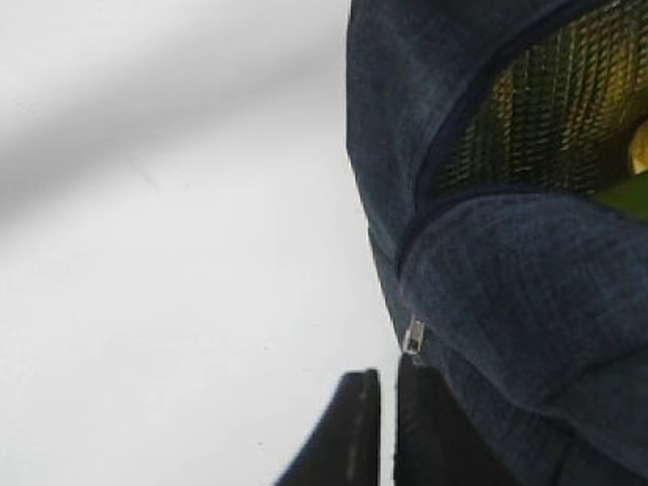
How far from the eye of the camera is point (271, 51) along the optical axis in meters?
0.53

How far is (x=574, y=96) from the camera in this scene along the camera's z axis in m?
0.29

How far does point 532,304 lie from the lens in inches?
5.70

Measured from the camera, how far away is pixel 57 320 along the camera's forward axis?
1.301 ft

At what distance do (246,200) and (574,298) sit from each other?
309 mm

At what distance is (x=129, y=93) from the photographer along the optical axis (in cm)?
51.9

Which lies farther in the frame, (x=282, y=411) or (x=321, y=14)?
(x=321, y=14)

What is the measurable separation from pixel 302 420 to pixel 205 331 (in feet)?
0.24

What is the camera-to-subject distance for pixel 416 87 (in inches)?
8.83

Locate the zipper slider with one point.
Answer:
(414, 338)

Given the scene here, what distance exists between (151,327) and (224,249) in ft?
0.18

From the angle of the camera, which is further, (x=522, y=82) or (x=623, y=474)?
(x=522, y=82)

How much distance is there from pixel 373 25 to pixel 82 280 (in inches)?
9.36

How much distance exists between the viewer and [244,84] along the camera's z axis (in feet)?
1.66

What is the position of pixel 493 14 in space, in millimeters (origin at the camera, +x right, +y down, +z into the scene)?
(48, -64, 217)

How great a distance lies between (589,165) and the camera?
0.33 meters

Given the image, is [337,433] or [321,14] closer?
[337,433]

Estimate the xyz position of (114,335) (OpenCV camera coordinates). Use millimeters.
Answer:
(-100, 45, 383)
